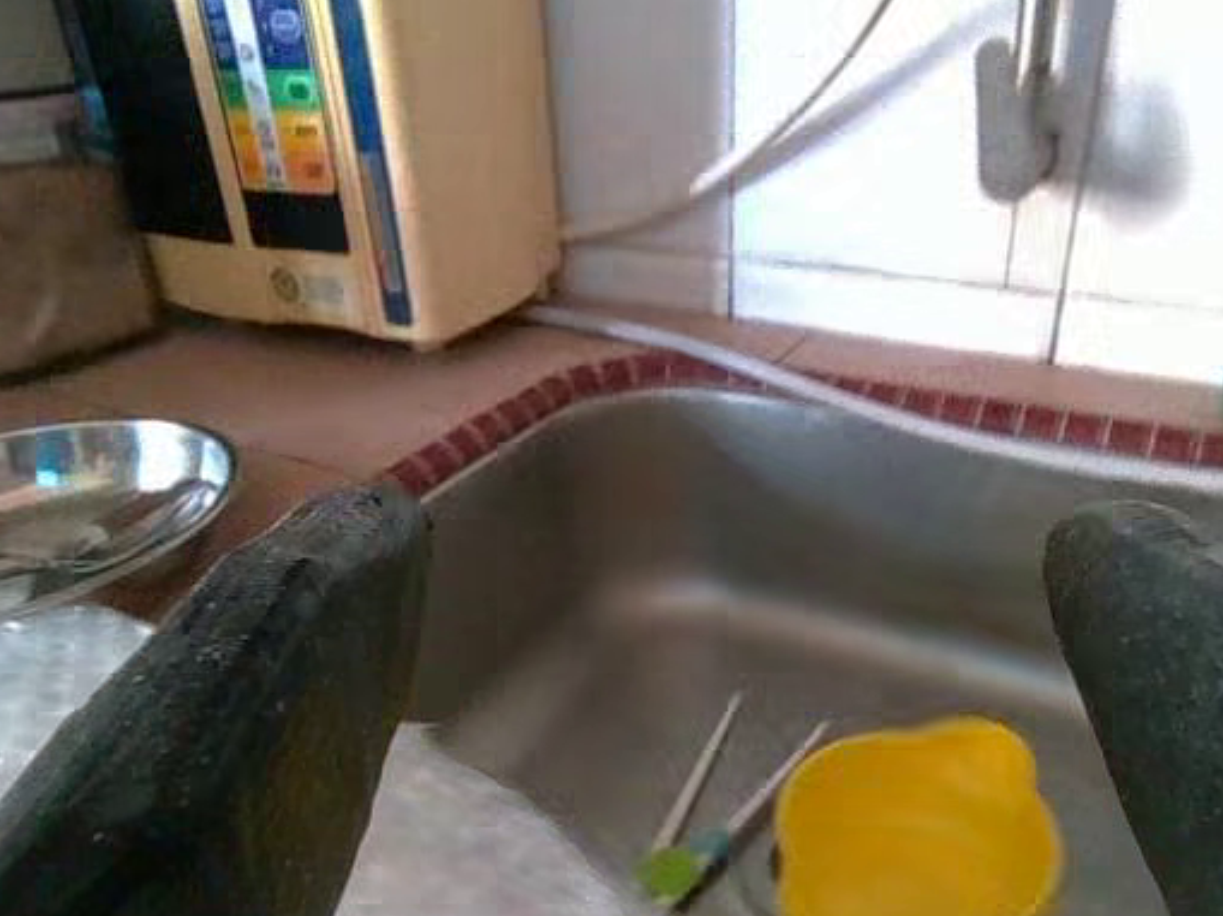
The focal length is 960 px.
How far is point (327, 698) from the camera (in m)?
0.07
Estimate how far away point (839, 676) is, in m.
0.53
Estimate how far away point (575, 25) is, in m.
0.59
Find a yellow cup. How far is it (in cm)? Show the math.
Pixel: (916, 854)
Edges: (778, 864), (1063, 856)
Span in the image = √((1063 − 778)² + (864 − 856)²) = 285 px
Actual span ≈ 11.1 cm
Distance from the camera = focal length × actual span ÷ span in the image = 960 × 11.1 ÷ 285 = 37.4 cm
